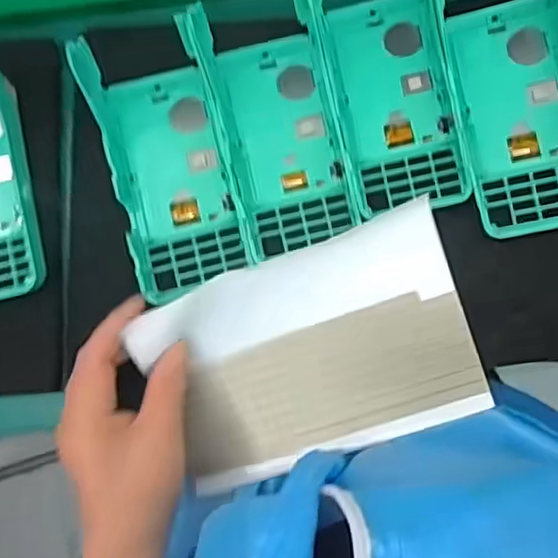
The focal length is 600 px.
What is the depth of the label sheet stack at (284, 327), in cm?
37.2
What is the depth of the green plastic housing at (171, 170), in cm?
37.8
